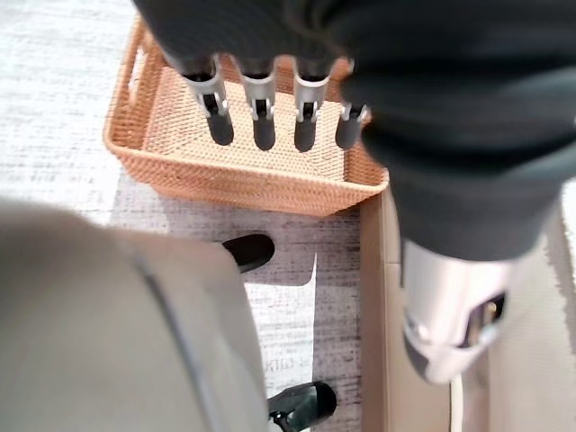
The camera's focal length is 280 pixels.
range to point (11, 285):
4 inches.
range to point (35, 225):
4 inches.
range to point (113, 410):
4 inches.
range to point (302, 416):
20 inches.
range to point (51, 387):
4 inches.
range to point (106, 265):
5 inches.
